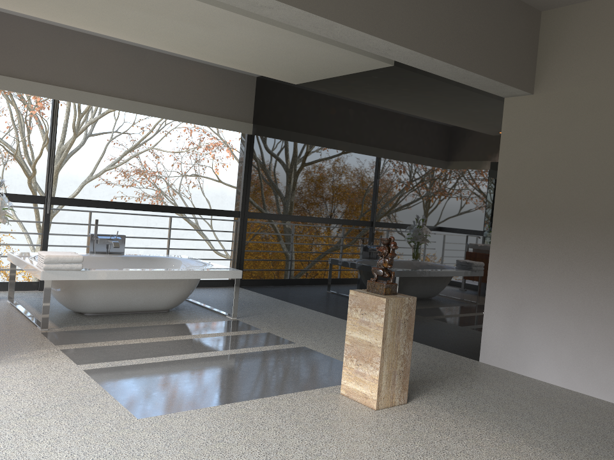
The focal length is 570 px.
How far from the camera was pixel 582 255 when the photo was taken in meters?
4.34

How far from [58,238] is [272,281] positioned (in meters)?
3.10

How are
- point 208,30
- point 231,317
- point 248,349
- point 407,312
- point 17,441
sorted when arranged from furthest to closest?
point 231,317 → point 208,30 → point 248,349 → point 407,312 → point 17,441

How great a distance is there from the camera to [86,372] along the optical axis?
12.2ft

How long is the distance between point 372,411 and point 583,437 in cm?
124

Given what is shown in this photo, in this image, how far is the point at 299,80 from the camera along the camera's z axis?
22.9 ft

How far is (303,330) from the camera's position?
222 inches

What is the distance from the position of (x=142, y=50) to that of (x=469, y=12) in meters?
4.33

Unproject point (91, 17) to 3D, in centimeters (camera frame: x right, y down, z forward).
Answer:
(-198, -196, 517)

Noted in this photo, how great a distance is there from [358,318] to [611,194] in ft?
7.07

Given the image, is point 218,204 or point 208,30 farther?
point 218,204

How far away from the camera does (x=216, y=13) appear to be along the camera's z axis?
477cm

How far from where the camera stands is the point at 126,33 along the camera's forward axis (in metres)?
5.59

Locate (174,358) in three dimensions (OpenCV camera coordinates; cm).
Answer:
(-99, 96, 423)

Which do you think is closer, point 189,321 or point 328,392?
point 328,392

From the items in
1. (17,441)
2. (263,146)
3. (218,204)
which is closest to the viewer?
(17,441)

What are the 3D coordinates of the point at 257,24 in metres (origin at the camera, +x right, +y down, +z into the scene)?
(-0.44, -1.81, 4.96)

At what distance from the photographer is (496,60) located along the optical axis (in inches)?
171

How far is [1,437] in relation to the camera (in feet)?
8.77

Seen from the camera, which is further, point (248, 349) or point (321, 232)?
point (321, 232)

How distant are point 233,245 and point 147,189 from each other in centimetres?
360

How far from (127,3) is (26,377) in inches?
120

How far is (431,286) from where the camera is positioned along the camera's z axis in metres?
5.44
